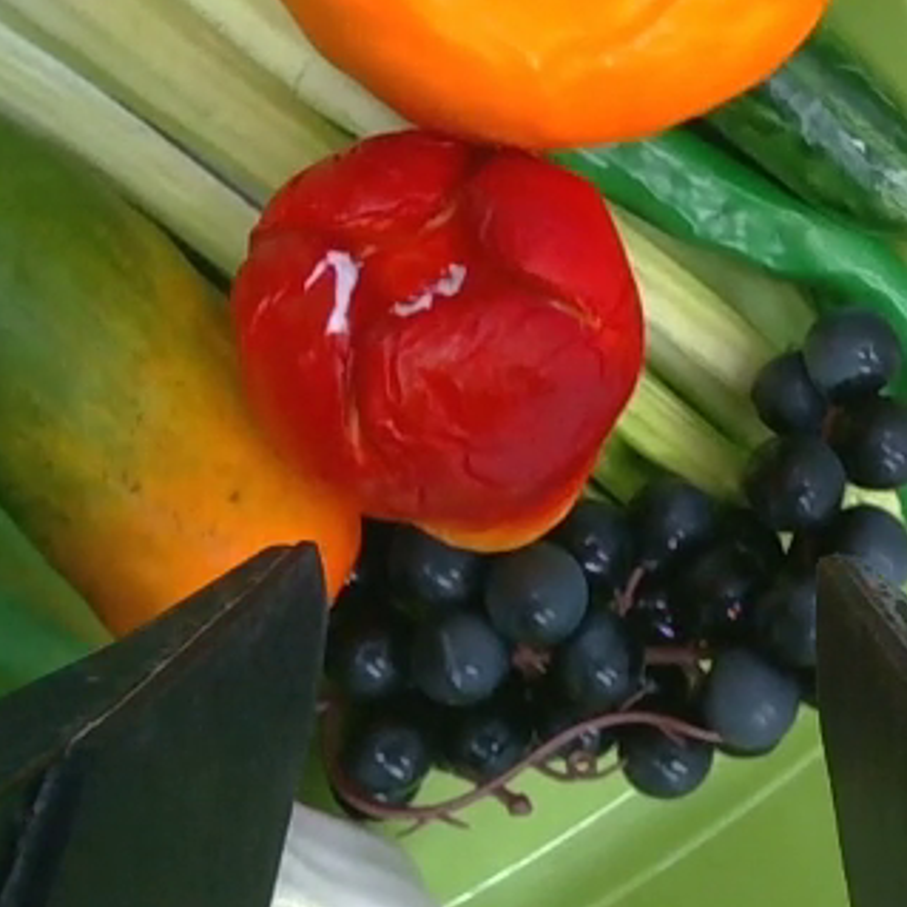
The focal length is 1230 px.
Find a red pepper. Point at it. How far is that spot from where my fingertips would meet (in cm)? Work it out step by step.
Where the fingertips would meet: pixel (566, 578), depth ~ 14.8 cm
Red pepper: pixel (439, 311), depth ~ 16.1 cm
Forward = object depth - fingertip depth = 16.1 - 14.8 = 1.3 cm
Right of the fingertips ~ -1.7 cm
Down from the fingertips ~ -3.3 cm
Total distance = sqrt(forward**2 + right**2 + down**2) = sqrt(1.3**2 + (-1.7)**2 + (-3.3)**2) = 3.9 cm
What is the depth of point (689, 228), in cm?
23.9
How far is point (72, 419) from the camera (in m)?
0.166
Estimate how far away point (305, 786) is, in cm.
23.0
